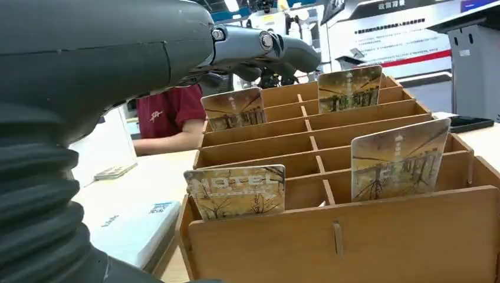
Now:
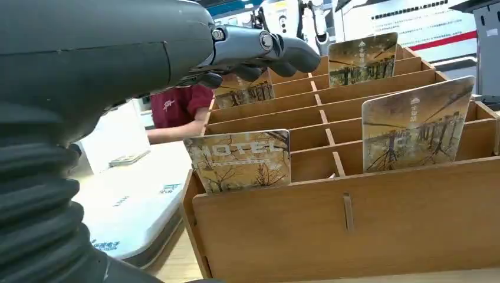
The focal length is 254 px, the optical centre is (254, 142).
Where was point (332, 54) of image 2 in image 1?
[322, 83]
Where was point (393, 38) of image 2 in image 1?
[377, 71]
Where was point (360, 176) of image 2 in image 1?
[349, 205]
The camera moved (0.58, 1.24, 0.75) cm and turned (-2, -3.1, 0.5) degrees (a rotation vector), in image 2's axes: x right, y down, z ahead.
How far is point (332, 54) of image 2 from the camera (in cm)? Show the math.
In image 1: (322, 83)
Lens distortion: small
With the camera's turn undone = (322, 83) rotated by (2, 3.1, -0.5) degrees = (337, 72)
Shift in y = 72 − 54 = 18 px
Pixels from centre = 72 − 142 = -70 px
Depth = (focal length × move down − pixels from centre × move ahead) / shift = (254 × 1.24 − (-70) × 0.75) / 18 = (314.96 − (-52.5)) / 18 = 367.46 / 18 = 20.4 cm
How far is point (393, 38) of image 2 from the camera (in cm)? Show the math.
In image 1: (377, 71)
Lens distortion: small
With the camera's turn undone = (377, 71) rotated by (2, 3.1, -0.5) degrees = (395, 58)
Shift in y = 58 − 38 = 20 px
Pixels from centre = 58 − 142 = -84 px
Depth = (focal length × move down − pixels from centre × move ahead) / shift = (254 × 1.24 − (-84) × 0.75) / 20 = (314.96 − (-63)) / 20 = 377.96 / 20 = 18.9 cm
